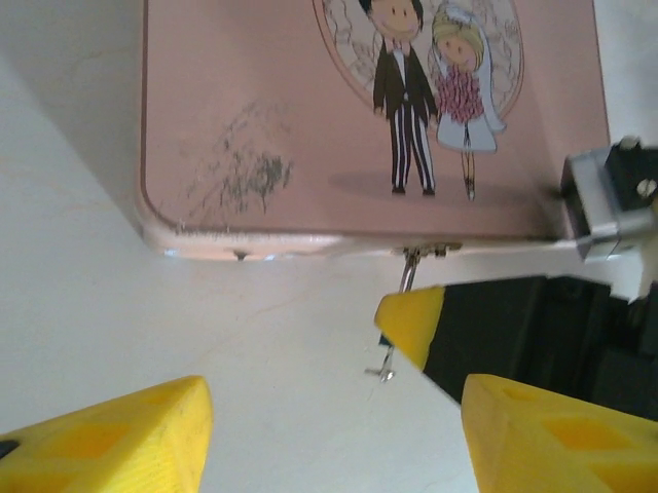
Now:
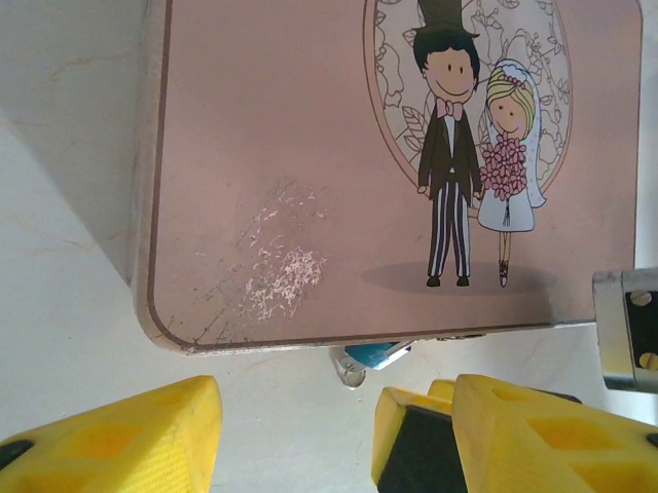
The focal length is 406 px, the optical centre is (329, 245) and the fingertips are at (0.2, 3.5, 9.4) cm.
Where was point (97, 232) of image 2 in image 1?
[114, 194]
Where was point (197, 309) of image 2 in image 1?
[183, 197]
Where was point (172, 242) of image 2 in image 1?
[158, 143]
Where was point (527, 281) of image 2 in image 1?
[496, 197]
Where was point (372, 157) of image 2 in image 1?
[328, 83]
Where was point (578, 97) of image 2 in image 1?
[527, 35]
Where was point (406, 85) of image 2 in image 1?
[354, 25]
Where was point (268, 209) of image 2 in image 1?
[238, 121]
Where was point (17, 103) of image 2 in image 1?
[45, 89]
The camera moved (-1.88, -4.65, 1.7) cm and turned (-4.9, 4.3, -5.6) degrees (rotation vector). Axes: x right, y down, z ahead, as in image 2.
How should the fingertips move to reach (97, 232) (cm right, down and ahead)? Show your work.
Same point in image 1: (114, 194)
Lens distortion: small
Corrected for the turn = (114, 194) rotated by (4.9, -4.3, 5.6) degrees = (77, 131)
Parallax in y = 131 - 232 = -101 px
Pixels from centre = 131 - 245 = -114 px
Depth = (focal length * move down - pixels from centre * move ahead) / parallax = (406 * (-4.65) - (-114) * 1.7) / (-101) = (-1887.9 - (-193.8)) / (-101) = -1694.1 / (-101) = 16.8 cm
Right of the camera = (x - centre x) * depth / focal length = (97 - 329) * 16.8 / 406 = -9.6 cm
Down from the camera = (y - centre y) * depth / focal length = (232 - 245) * 16.8 / 406 = -0.5 cm
Offset = (right, down, depth) - fingertips = (-9.6, -0.5, 16.8) - (0.2, 3.5, 9.4) = (-9.8, -4.0, 7.4) cm
Is that point where the fingertips would close? no
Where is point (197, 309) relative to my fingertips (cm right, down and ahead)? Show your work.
Same point in image 1: (183, 197)
Lens distortion: small
Corrected for the turn = (183, 197) rotated by (4.9, -4.3, 5.6) degrees = (152, 143)
Parallax in y = 143 - 309 = -166 px
Pixels from centre = 143 - 245 = -102 px
Depth = (focal length * move down - pixels from centre * move ahead) / parallax = (406 * (-4.65) - (-102) * 1.7) / (-166) = (-1887.9 - (-173.4)) / (-166) = -1714.5 / (-166) = 10.3 cm
Right of the camera = (x - centre x) * depth / focal length = (197 - 329) * 10.3 / 406 = -3.3 cm
Down from the camera = (y - centre y) * depth / focal length = (309 - 245) * 10.3 / 406 = 1.6 cm
Offset = (right, down, depth) - fingertips = (-3.3, 1.6, 10.3) - (0.2, 3.5, 9.4) = (-3.5, -1.9, 0.9) cm
Is that point where the fingertips would close? no
